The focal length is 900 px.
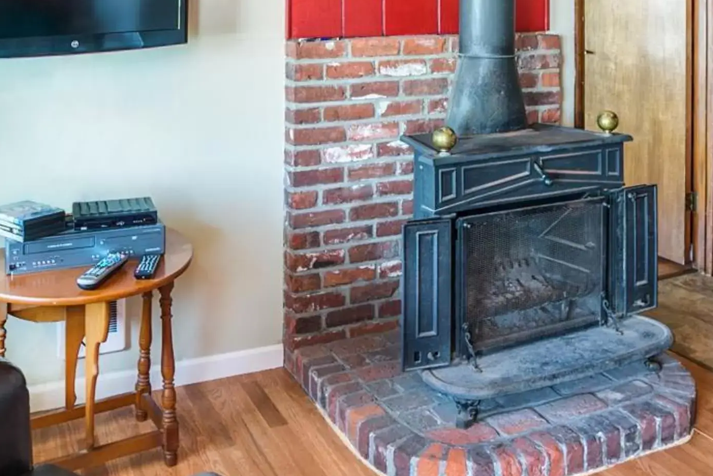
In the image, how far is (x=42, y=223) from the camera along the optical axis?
2380 mm

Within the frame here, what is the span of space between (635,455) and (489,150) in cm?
96

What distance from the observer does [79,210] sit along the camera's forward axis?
2.52 m

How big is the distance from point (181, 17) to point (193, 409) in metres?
1.22

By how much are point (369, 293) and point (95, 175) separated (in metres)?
1.04

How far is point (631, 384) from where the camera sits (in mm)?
2813

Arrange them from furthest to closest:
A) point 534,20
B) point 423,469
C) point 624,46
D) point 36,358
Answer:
point 624,46 → point 534,20 → point 36,358 → point 423,469

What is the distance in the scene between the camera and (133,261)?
2.47m

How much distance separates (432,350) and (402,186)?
79 cm

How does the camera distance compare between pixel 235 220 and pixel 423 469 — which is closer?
pixel 423 469

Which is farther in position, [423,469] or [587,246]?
[587,246]

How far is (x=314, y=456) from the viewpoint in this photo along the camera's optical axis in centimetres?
264

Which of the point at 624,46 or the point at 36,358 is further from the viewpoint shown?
the point at 624,46

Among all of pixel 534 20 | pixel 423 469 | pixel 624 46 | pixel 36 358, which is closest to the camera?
pixel 423 469

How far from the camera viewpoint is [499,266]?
9.19 feet

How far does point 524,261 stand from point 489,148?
0.38 metres

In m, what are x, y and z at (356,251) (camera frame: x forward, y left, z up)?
(3.19, 0.00, -0.04)

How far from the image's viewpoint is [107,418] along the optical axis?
2863 millimetres

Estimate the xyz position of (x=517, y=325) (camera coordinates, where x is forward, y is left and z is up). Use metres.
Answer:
(2.83, -0.50, -0.27)

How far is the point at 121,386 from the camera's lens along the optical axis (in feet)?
9.72

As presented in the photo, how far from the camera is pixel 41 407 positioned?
114 inches

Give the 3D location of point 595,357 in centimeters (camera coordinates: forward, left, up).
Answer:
(275, -72, -35)

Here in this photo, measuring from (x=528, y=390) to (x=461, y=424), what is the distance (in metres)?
0.23
